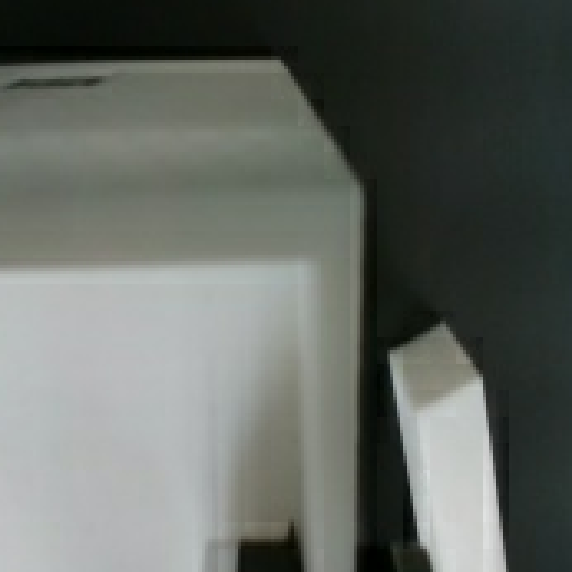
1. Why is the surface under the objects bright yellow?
It isn't yellow; it's dark, nearly black.
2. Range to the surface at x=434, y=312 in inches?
7.4 in
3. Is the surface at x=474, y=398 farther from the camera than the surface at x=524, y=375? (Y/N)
N
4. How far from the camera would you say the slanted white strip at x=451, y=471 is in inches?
6.5 in
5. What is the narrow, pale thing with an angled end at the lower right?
It looks like a slim white block or bar, though its exact use isn't clear.
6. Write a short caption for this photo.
A white box-like object and a slim white block sit on a dark surface.
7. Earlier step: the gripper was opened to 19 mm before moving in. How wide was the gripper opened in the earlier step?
The gripper was opened to 19 mm.
